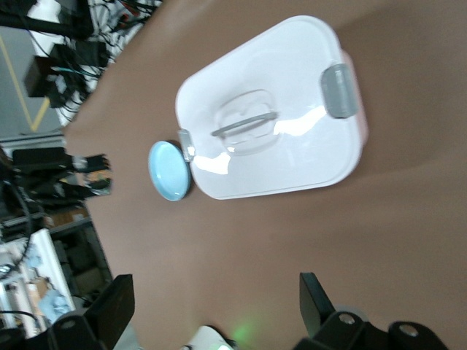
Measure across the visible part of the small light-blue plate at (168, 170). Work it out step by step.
Physical size ≈ 18.8 cm
Opposite edges: (162, 141), (176, 201)
Size in pixels = sqrt((176 - 162)^2 + (201 - 141)^2) = 62 px
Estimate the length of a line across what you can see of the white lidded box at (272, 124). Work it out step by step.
Physical size ≈ 23.9 cm
Opposite edges: (251, 40), (289, 191)
Size in pixels = sqrt((289 - 251)^2 + (191 - 40)^2) = 156 px
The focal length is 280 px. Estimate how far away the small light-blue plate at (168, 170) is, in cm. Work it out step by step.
Depth = focal length * physical size / size in pixels = 280 * 18.8 / 62 = 84.9 cm
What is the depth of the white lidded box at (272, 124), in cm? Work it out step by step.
Depth = focal length * physical size / size in pixels = 280 * 23.9 / 156 = 42.9 cm
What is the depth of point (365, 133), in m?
0.471
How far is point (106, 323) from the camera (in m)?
0.118
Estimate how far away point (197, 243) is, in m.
0.881
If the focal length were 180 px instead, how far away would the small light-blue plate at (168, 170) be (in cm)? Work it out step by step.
Depth = focal length * physical size / size in pixels = 180 * 18.8 / 62 = 54.6 cm
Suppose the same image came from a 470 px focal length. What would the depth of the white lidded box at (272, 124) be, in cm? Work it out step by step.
Depth = focal length * physical size / size in pixels = 470 * 23.9 / 156 = 72.0 cm
